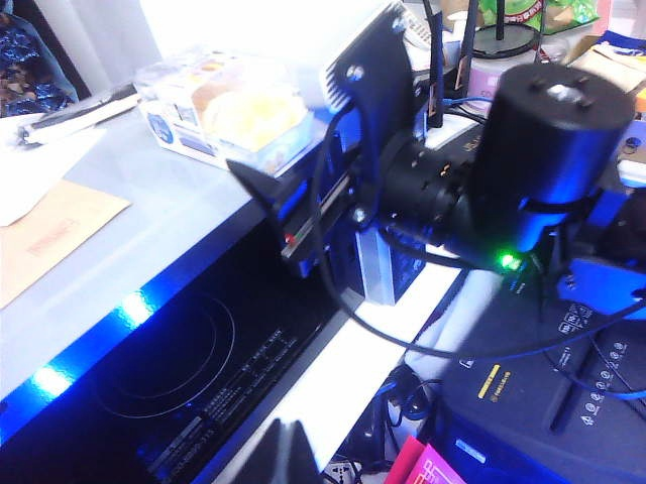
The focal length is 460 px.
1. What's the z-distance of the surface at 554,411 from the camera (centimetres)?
About 69 centimetres from the camera.
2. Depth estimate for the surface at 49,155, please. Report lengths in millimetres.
Roughly 406 millimetres from the viewpoint.
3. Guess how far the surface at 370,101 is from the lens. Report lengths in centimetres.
Roughly 23 centimetres from the viewpoint.
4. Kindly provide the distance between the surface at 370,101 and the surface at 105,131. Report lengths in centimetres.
It comes to 31 centimetres.
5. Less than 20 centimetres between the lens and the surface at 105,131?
no
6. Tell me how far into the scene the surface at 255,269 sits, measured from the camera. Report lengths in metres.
Its depth is about 0.58 metres.
